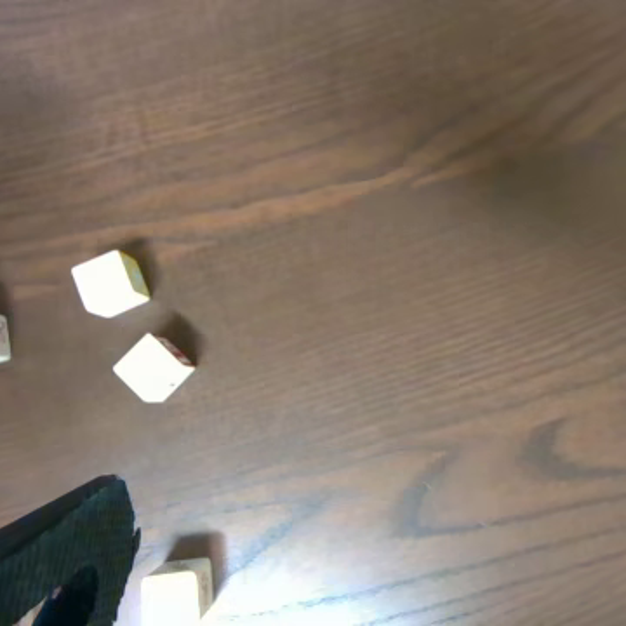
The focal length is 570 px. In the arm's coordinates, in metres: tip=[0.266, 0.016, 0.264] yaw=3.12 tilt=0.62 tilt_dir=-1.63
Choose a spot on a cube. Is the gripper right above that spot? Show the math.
Cube: pixel (112, 286)
Going straight down, the gripper lands at: (390, 447)
Gap right in the image ≈ -0.173 m
Gap up in the image ≈ 0.097 m
Image right, in the arm's axes = (cos(yaw), sin(yaw)) = (cos(3.12), sin(3.12)) = (-1.000, 0.022)
Image up, in the arm's axes = (-sin(yaw), cos(yaw)) = (-0.022, -1.000)
Move = gap right * image right + gap up * image up = -0.173 * (-1.000, 0.022) + 0.097 * (-0.022, -1.000) = (0.171, -0.101) m
Goal = tip + move = (0.266, 0.016) + (0.171, -0.101) = (0.437, -0.085) m
Distance to move = sqrt(0.171^2 + (-0.101)^2) = 0.199 m
Lined up (within 0.02 m)? 0.199 >= 0.02, so no
